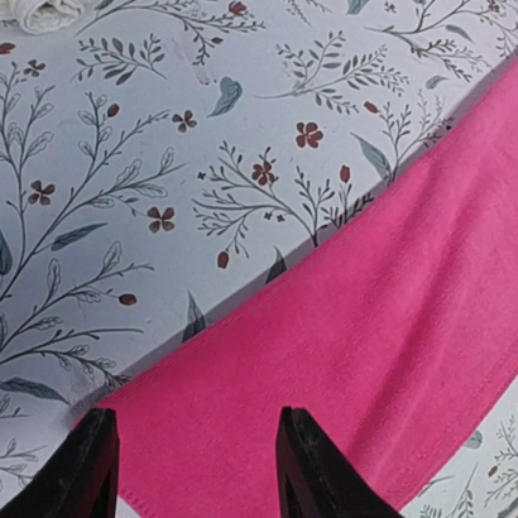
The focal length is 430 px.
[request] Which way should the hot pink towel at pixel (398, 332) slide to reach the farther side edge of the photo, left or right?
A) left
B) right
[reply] A)
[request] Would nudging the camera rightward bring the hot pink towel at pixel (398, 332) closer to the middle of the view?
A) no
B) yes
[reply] B)
